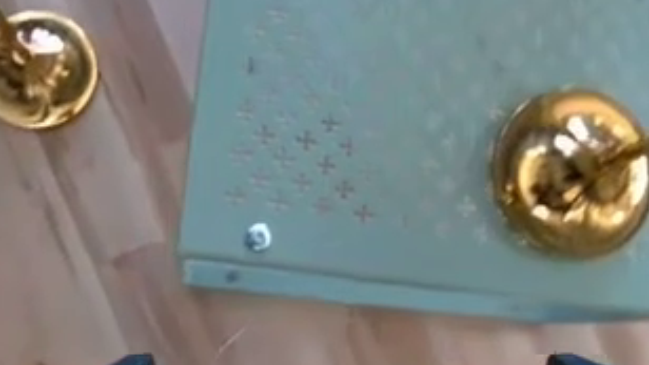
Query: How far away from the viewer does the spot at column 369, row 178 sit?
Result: 26.0 cm
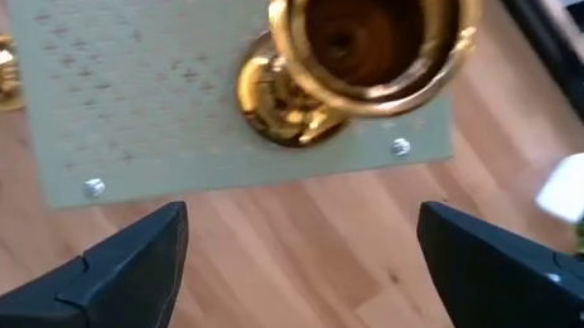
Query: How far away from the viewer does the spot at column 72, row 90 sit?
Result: 21.3 cm
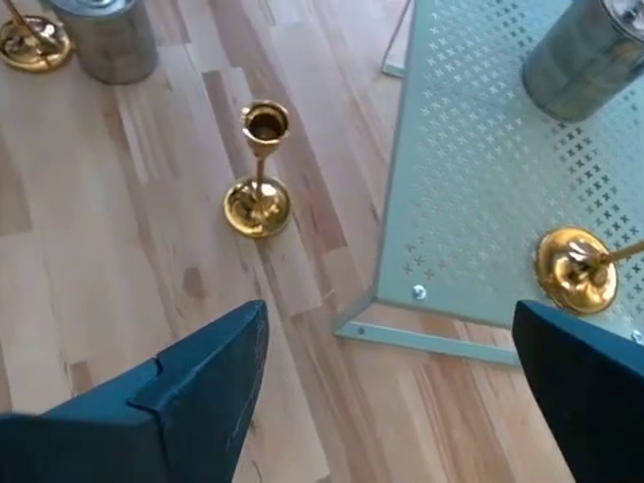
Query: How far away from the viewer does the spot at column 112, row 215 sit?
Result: 42.3 cm
